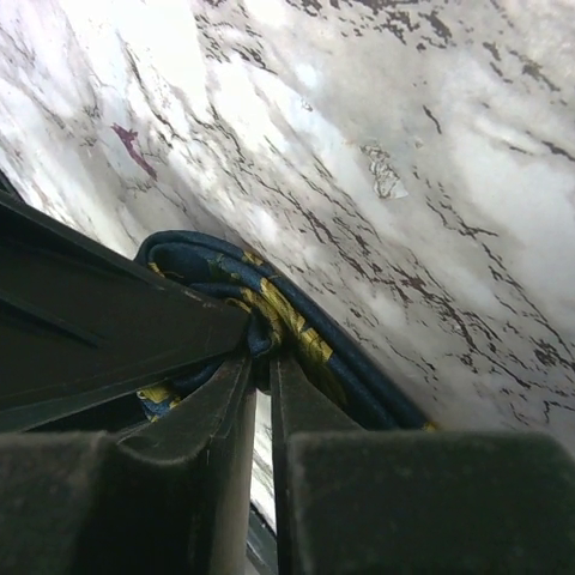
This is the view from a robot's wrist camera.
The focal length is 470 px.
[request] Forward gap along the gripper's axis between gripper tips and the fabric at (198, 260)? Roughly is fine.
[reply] 1 inch
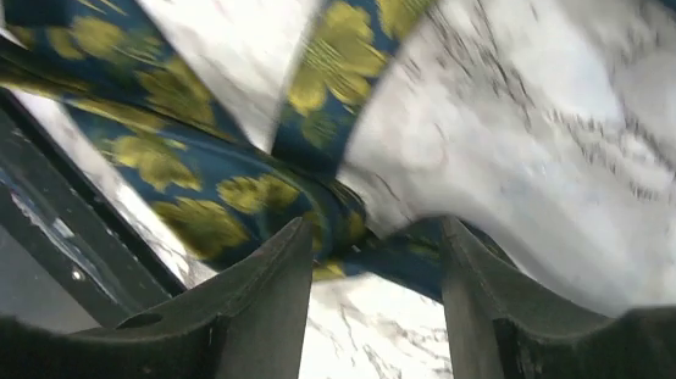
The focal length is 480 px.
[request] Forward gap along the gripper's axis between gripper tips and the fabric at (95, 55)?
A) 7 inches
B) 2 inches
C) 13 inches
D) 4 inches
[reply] D
